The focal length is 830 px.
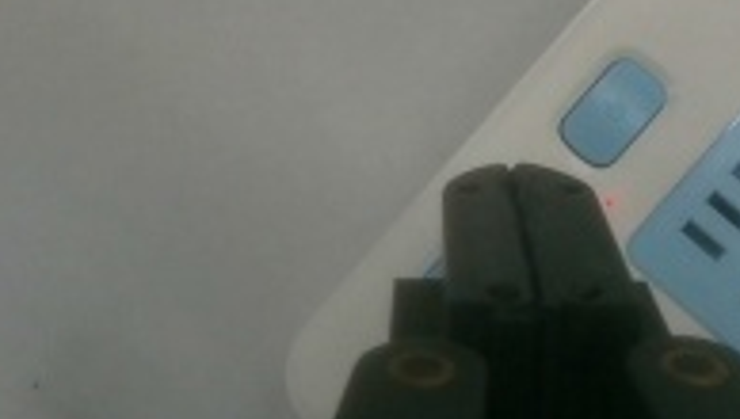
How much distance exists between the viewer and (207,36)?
17.8cm

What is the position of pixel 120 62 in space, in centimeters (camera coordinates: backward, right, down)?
(-18.1, -5.3, -3.2)

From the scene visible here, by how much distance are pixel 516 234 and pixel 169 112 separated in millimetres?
107

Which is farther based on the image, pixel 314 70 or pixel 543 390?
pixel 314 70

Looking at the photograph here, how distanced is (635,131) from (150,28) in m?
0.104

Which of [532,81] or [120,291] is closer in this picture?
[532,81]

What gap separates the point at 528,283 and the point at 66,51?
0.134m

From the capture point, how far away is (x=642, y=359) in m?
0.072

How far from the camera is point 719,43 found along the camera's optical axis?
0.134 m

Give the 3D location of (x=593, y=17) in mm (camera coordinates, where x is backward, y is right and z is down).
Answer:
(-138, 38, -33)

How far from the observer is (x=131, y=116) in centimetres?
18.0

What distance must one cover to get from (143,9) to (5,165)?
1.77 inches

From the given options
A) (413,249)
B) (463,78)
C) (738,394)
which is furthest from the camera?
(463,78)

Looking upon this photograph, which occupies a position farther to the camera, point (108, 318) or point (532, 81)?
point (108, 318)

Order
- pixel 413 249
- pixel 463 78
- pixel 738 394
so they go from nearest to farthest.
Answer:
1. pixel 738 394
2. pixel 413 249
3. pixel 463 78

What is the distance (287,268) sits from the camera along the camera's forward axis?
176 mm

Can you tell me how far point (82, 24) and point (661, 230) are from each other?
127 millimetres

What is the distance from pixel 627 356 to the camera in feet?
0.241

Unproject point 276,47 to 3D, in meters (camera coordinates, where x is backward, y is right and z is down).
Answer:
(-0.176, -0.019, -0.034)

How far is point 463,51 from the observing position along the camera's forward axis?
170 mm

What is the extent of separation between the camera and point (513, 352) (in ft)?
0.261

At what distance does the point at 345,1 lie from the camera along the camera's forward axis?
0.173 metres

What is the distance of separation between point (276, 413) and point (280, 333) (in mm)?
17
